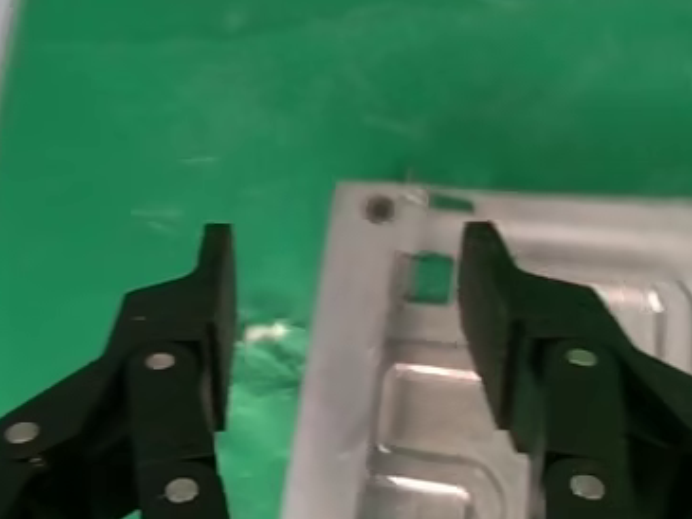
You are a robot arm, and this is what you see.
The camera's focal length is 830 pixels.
Q: Could you estimate how far the embossed plate at [433, 411] is from the camera?
A: 0.195m
Q: distance the embossed plate at [433, 411] and pixel [220, 86]
A: 0.123m
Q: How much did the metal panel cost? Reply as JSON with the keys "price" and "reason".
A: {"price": null, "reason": "The photo doesn't show what the panel cost."}
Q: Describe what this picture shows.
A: Two black gripper fingers are positioned over a green surface, with the corner of a silver metal panel with raised or recessed shapes between and beneath them.
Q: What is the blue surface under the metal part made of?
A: The surface under the metal part is green, not blue, and its material isn't clear from the photo.
